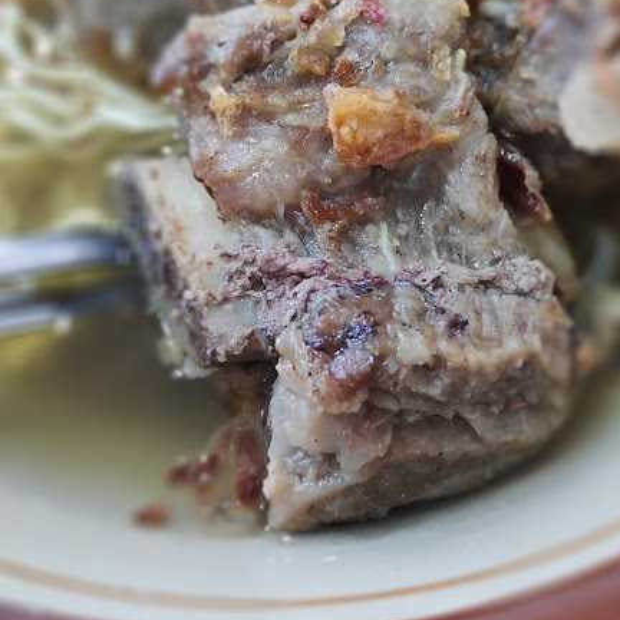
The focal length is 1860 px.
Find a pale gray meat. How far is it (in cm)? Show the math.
Location: (346, 124)
Opposite edges: (182, 32), (518, 244)
Size in pixels = sqrt((518 - 182)^2 + (244 - 32)^2) = 397 px
Actual size ≈ 5.3 cm
Depth = focal length * actual size / size in pixels = 1860 * 5.3 / 397 = 24.8 cm
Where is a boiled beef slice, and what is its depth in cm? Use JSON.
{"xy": [603, 63], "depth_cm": 30.6}
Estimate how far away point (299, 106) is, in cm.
24.9
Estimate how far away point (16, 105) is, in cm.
35.4
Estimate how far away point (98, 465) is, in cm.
29.2
